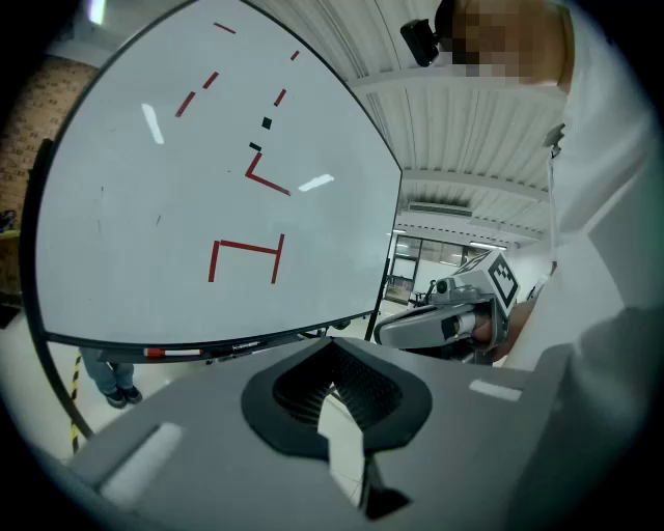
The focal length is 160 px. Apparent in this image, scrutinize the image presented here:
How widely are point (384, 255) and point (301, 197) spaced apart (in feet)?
1.916

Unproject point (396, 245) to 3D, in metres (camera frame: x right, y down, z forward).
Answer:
(1.742, -0.509, 4.115)

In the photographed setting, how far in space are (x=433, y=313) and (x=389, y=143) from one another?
2.516 metres

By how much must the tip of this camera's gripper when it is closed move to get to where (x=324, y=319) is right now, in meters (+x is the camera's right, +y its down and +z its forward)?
(-0.041, 0.146, 0.424)

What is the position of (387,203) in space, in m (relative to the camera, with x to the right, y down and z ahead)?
(0.278, -0.310, 0.755)

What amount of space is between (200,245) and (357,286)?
568 mm

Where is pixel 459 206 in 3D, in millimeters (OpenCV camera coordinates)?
(2529, -1148, 2556)

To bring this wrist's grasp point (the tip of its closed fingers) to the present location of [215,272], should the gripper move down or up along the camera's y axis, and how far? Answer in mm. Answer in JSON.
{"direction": "up", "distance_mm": 37}

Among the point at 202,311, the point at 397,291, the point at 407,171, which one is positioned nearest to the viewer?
the point at 202,311

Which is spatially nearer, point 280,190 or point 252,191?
point 252,191

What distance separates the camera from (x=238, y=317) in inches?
12.10

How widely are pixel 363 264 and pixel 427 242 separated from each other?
13.679 ft

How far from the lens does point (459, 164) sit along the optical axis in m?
1.678

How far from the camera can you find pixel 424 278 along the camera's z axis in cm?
384.3

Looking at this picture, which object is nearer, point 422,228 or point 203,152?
point 203,152

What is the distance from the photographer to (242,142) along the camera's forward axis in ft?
0.794

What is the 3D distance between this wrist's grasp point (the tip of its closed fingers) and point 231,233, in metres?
0.288

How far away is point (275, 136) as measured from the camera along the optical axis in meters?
0.288

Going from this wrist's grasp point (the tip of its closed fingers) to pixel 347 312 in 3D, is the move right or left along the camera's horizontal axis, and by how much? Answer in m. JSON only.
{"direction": "right", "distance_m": 0.049}

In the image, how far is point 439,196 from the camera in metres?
2.625

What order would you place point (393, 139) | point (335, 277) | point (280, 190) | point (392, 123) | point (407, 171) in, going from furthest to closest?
point (407, 171), point (393, 139), point (392, 123), point (335, 277), point (280, 190)

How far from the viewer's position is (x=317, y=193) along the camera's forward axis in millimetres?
417

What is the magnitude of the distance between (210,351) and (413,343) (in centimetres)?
36.5

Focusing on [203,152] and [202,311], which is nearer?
[203,152]

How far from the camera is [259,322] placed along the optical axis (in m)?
0.350

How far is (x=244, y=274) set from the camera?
30.8 centimetres

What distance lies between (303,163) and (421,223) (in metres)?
4.337
